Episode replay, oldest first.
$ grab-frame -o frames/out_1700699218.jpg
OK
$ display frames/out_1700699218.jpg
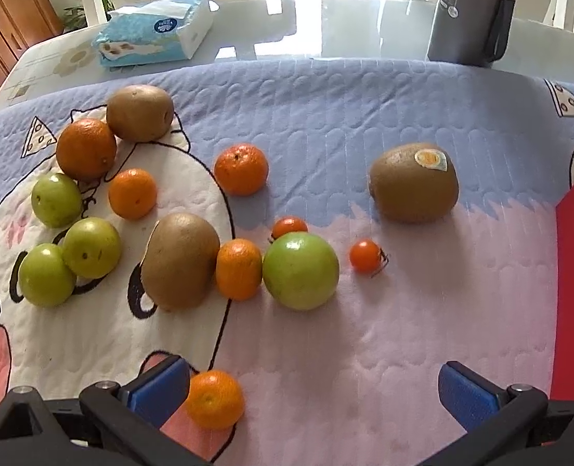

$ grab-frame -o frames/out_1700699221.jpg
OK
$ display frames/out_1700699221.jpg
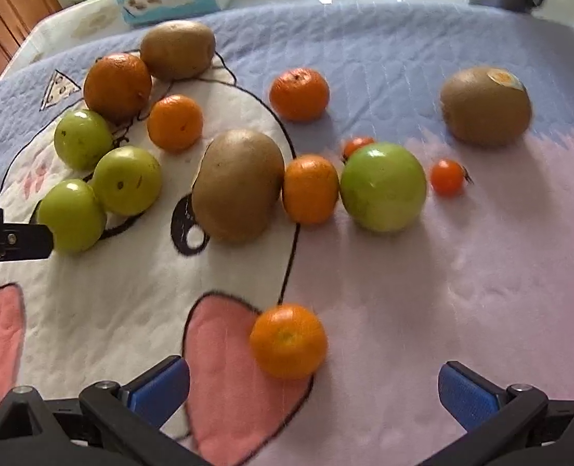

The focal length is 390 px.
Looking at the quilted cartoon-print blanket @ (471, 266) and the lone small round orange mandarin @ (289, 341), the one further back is the quilted cartoon-print blanket.
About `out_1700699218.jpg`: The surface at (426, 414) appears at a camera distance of 215 millimeters.
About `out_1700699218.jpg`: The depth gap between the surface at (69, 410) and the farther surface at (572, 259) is 152 millimeters.
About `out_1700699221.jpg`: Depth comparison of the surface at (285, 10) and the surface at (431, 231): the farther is the surface at (285, 10).
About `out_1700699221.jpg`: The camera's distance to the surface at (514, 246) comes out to 206 millimeters.
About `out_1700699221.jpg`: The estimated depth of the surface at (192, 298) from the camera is 218 millimeters.
